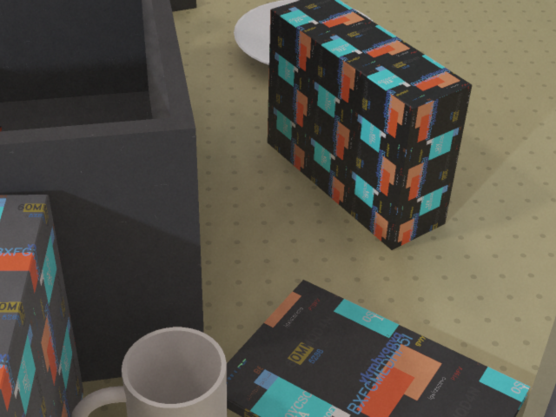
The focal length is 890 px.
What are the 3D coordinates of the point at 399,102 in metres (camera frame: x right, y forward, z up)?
(0.095, 0.697, 0.083)

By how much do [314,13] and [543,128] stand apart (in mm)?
295

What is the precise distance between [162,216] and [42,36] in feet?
1.327

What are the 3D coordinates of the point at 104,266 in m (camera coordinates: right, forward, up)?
(-0.115, 0.593, -0.038)

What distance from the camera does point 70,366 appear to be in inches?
23.84

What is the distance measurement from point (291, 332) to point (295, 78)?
24.5cm

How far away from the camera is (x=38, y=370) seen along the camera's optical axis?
506 millimetres

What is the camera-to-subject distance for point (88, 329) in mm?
629

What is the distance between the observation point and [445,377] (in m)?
0.662

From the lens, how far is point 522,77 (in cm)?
101.1

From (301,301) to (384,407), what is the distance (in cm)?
11.9

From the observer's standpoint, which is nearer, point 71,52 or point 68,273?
point 68,273

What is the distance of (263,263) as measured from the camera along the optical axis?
2.512ft

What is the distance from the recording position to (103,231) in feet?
1.884

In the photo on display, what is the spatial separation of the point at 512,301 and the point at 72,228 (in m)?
0.373

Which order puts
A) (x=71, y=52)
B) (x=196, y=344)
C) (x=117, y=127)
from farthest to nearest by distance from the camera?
(x=71, y=52)
(x=196, y=344)
(x=117, y=127)

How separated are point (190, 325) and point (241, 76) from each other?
423mm

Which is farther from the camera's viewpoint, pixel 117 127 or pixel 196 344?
pixel 196 344

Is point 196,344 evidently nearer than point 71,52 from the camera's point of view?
Yes

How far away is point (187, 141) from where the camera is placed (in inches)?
21.30

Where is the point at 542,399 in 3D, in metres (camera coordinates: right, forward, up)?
(0.147, 0.496, -0.106)

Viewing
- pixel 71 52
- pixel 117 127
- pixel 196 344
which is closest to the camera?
pixel 117 127

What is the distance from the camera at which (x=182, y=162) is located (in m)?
0.550
